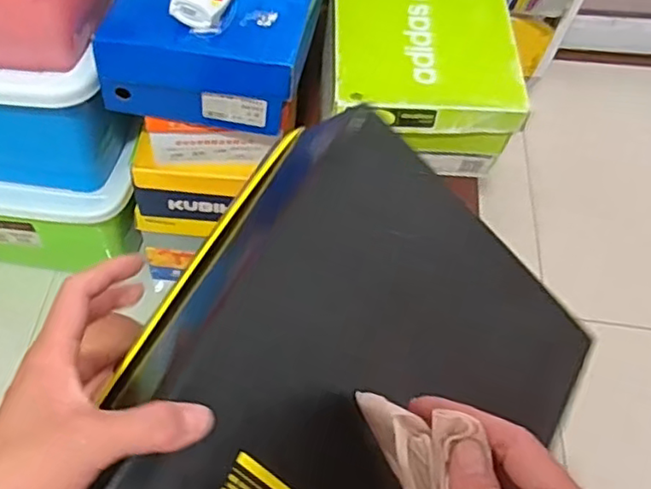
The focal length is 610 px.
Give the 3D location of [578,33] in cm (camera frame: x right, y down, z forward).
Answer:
(52.0, -45.4, 147.4)

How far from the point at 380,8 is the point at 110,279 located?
0.552 m

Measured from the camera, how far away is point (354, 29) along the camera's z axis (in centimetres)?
72.0

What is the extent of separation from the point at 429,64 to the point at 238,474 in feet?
1.755

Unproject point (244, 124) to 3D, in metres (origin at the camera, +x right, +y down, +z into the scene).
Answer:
(-0.092, -0.131, 0.667)

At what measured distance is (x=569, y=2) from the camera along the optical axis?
897mm

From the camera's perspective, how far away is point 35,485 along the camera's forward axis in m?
0.238

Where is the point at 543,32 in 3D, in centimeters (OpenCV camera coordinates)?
(29.7, -30.2, 96.4)

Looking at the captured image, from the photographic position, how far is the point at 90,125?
739 mm

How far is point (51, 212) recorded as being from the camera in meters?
0.838

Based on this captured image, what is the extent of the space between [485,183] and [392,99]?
0.602 metres

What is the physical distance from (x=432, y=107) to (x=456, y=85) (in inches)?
1.81

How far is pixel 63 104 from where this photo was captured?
2.157 ft

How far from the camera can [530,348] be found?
43.8cm

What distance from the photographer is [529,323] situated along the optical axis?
43.8 centimetres

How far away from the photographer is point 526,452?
283 mm
